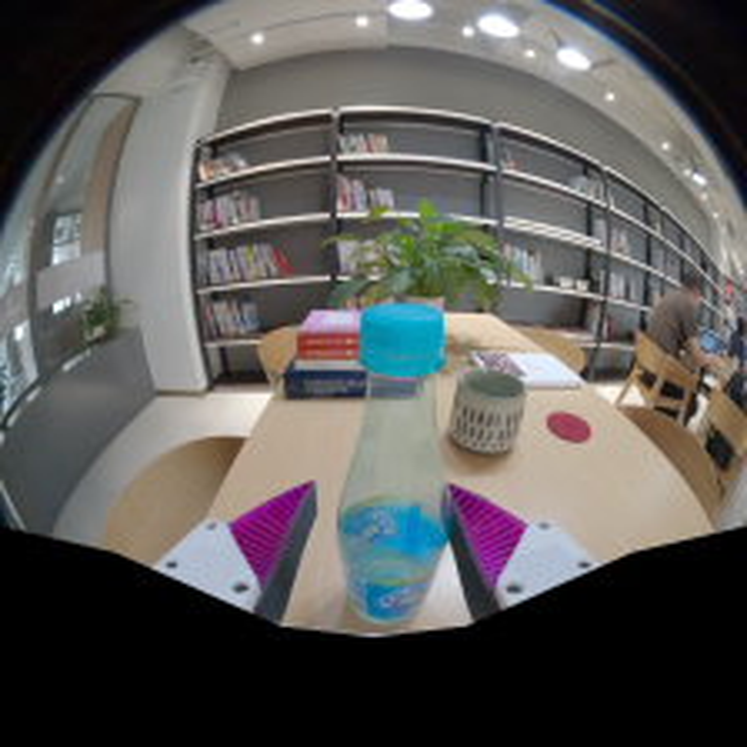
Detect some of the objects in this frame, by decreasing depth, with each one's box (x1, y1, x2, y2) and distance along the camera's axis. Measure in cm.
- wooden chair: [257, 327, 300, 390]; 93.0 cm
- wooden chair: [517, 327, 587, 374]; 92.9 cm
- thick book: [470, 350, 580, 390]; 56.0 cm
- thick book: [300, 310, 360, 337]; 52.4 cm
- thick book: [283, 360, 367, 400]; 49.8 cm
- red round coaster: [547, 414, 590, 444]; 39.3 cm
- wooden chair: [100, 437, 247, 567]; 37.1 cm
- patterned ceramic cup: [450, 370, 527, 454]; 32.4 cm

